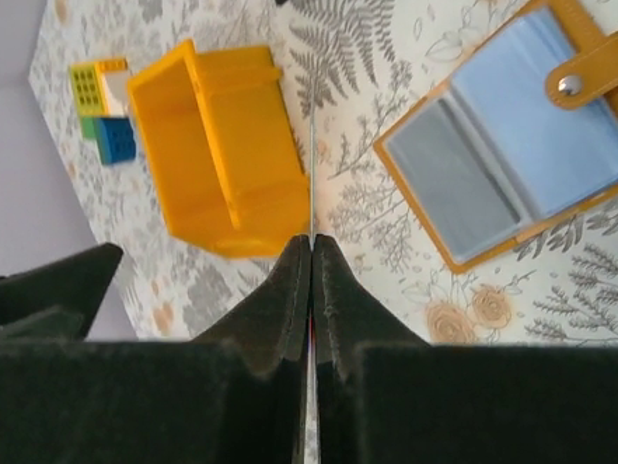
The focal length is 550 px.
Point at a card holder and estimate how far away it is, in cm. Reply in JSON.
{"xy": [503, 153], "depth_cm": 30.3}
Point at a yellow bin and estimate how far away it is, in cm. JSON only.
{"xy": [210, 114], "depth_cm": 39.1}
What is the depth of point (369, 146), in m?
0.393
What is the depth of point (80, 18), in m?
0.708
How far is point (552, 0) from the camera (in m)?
0.270
